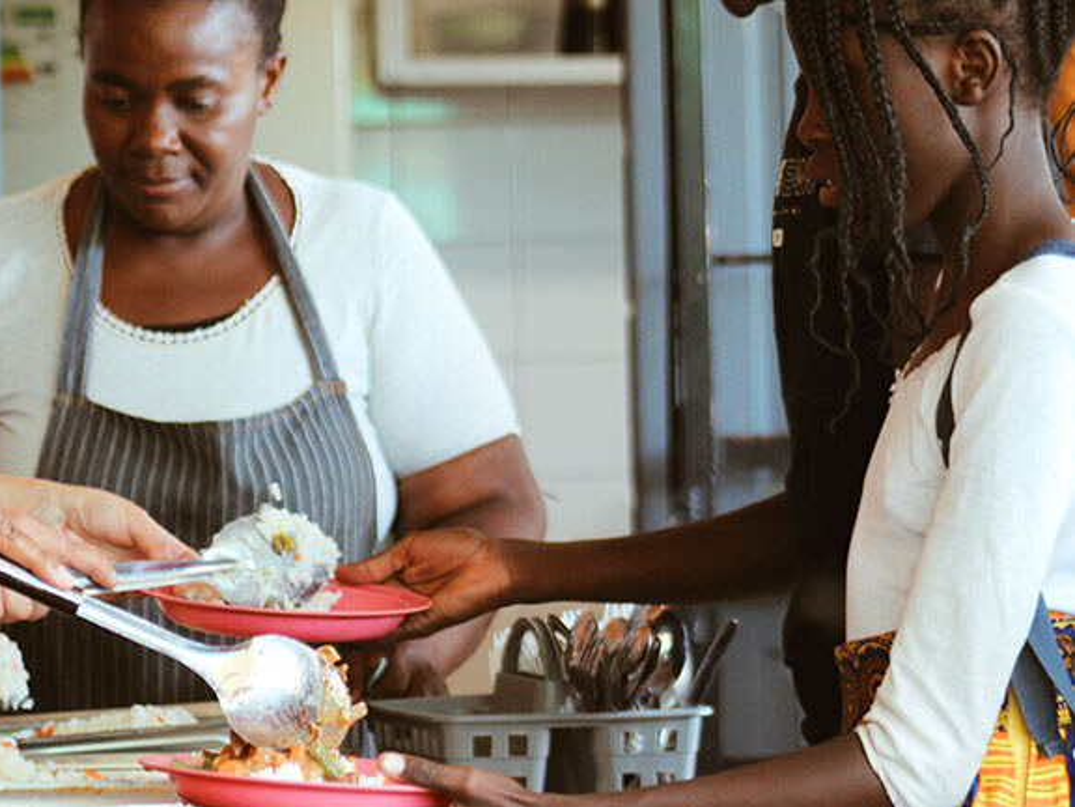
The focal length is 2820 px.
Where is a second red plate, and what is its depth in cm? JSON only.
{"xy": [299, 796], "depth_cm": 184.7}
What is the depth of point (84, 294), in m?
2.968
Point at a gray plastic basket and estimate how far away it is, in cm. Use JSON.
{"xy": [545, 740], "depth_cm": 225.1}
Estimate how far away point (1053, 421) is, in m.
1.892
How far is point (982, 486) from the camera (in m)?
1.901
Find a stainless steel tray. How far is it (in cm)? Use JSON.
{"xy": [12, 725], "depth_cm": 257.7}
